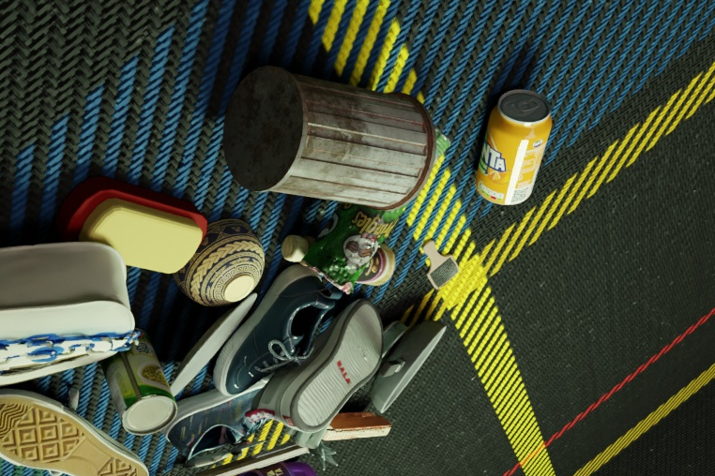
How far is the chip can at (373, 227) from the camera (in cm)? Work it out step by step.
Edges: (439, 130), (327, 282)
Actual span across the view ≈ 22.7 cm
Apparent span = √((439 - 327)² + (282 - 130)²) = 189 px
Focal length ≈ 860 px
Distance = focal length × actual span / apparent span = 860 × 22.7 / 189 = 103.3 cm
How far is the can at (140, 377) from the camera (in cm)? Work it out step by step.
Edges: (122, 352), (158, 431)
Actual span across the view ≈ 10.3 cm
Apparent span = √((158 - 122)² + (431 - 352)²) = 87 px
Distance = focal length × actual span / apparent span = 860 × 10.3 / 87 = 101.8 cm
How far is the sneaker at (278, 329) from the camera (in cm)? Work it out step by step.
Edges: (320, 276), (227, 395)
Actual span across the view ≈ 20.4 cm
Apparent span = √((320 - 227)² + (395 - 276)²) = 151 px
Distance = focal length × actual span / apparent span = 860 × 20.4 / 151 = 116.2 cm
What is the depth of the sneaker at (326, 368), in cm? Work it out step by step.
Edges: (367, 300), (262, 418)
Actual span across the view ≈ 22.8 cm
Apparent span = √((367 - 262)² + (418 - 300)²) = 158 px
Distance = focal length × actual span / apparent span = 860 × 22.8 / 158 = 124.1 cm
